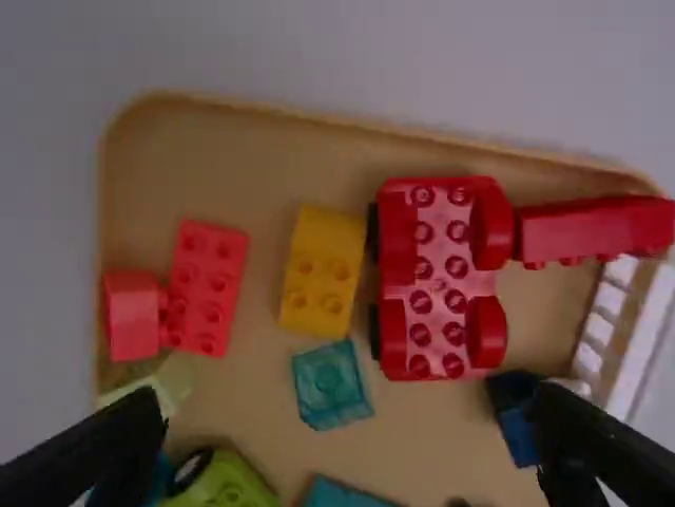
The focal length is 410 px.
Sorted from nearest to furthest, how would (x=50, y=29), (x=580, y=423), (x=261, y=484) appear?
1. (x=580, y=423)
2. (x=50, y=29)
3. (x=261, y=484)

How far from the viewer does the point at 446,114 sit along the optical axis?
0.195 meters

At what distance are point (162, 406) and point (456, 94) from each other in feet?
0.657

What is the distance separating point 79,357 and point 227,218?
11.8cm

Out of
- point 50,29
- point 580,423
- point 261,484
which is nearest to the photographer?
point 580,423

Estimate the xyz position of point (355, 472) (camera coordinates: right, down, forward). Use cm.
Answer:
(0.5, 12.3, 23.5)

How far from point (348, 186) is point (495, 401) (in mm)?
130

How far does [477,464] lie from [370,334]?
106mm

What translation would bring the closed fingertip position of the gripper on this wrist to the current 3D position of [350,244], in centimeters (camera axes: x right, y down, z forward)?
(0.1, -4.0, 9.2)

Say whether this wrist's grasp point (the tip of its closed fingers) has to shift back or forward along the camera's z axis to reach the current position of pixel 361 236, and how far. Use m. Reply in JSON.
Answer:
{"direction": "forward", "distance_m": 0.093}

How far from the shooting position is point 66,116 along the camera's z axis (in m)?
0.197

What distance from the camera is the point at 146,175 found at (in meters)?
0.197

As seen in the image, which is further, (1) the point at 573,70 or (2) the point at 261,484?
(2) the point at 261,484

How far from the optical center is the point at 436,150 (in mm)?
194

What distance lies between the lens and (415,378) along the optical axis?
19.5cm

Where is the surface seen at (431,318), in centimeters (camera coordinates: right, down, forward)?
(3.9, 2.8, 18.8)

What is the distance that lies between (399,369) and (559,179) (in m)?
0.119

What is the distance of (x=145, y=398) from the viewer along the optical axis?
0.285ft

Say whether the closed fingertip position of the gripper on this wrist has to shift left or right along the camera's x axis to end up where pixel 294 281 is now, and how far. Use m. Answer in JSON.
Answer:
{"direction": "left", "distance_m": 0.025}

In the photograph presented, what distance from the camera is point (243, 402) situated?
0.738 feet

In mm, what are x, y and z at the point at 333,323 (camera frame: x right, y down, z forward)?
(-6, 31, 195)

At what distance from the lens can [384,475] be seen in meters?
0.236

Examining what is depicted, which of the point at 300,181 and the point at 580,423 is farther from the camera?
the point at 300,181

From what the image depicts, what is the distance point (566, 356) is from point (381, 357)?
0.106 metres

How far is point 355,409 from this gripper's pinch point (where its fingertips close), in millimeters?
127

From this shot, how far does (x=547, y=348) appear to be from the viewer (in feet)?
0.716

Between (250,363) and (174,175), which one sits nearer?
(174,175)
